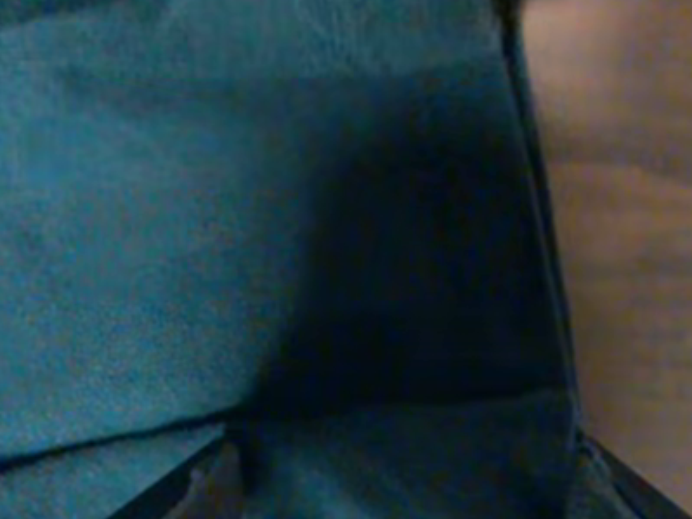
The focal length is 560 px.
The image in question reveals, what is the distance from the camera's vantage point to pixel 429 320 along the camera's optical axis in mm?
93

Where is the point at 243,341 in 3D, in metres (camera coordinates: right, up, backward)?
(-0.017, -0.014, -0.100)

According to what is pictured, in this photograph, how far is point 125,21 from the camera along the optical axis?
9.5 centimetres

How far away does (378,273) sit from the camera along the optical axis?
9.4cm

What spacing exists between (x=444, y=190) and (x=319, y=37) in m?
0.031

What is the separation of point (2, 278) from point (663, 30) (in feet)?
0.389

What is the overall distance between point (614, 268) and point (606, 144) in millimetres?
20

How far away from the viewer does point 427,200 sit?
0.299ft

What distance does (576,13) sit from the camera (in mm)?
85

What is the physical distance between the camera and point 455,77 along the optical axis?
8.8 centimetres

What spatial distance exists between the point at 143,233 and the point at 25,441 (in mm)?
47

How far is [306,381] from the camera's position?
0.099 metres

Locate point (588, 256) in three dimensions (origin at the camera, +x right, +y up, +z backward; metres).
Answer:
(0.040, 0.001, -0.088)

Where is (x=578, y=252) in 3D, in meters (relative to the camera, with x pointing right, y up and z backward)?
(0.038, 0.001, -0.089)

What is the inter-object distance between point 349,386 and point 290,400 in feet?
0.036

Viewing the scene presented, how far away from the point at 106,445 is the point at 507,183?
0.280ft

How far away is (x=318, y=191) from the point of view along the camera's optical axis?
0.310 ft

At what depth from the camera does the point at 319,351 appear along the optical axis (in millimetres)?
98
